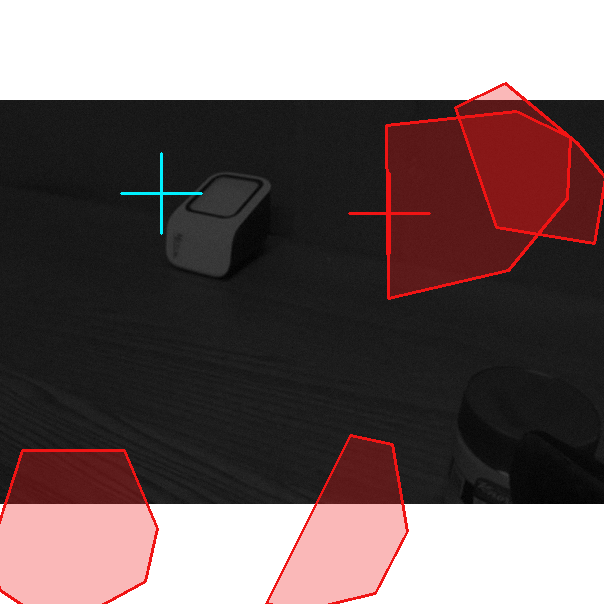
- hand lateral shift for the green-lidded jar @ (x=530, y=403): 5.5 inches right
